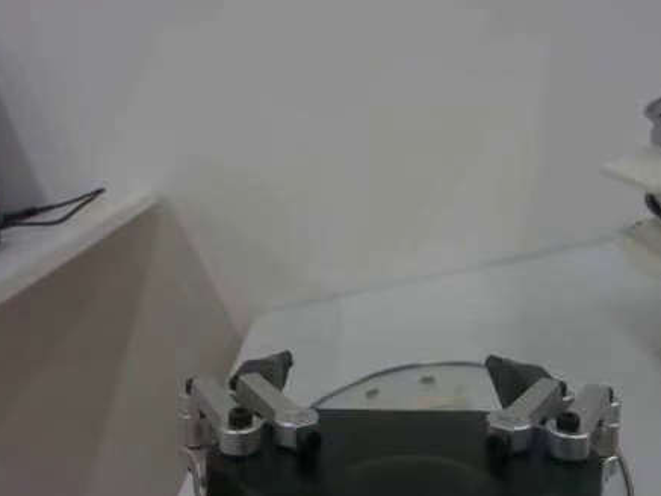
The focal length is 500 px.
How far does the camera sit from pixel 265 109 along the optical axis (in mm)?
644

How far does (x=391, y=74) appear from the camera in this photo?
0.614m

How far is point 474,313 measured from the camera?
57.6cm

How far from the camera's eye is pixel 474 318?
56.6cm

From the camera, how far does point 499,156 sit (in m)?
0.635

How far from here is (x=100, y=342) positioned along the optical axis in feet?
2.588

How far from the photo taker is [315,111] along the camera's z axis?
63.8 cm

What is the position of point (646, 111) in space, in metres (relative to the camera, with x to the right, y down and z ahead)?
(0.256, -0.111, 0.379)

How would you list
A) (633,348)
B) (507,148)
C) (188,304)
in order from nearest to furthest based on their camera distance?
(633,348), (507,148), (188,304)

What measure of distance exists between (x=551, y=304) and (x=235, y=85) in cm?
46.8

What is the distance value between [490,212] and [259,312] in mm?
361

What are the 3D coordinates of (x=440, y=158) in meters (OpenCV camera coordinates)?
(0.146, -0.118, 0.643)

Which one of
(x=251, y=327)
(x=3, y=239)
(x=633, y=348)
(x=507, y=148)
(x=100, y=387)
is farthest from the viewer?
(x=100, y=387)

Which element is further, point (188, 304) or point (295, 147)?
point (188, 304)

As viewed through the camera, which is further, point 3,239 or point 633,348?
point 3,239

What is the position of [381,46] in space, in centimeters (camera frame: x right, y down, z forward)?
(6.4, -24.8, 60.4)

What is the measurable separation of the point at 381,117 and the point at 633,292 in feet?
1.192

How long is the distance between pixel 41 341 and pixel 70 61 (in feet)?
1.382

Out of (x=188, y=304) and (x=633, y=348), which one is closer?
(x=633, y=348)

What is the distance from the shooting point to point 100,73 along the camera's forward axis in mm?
649

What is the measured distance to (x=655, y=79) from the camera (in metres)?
0.585

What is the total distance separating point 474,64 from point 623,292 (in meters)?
0.324

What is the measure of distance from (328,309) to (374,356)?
0.483 ft
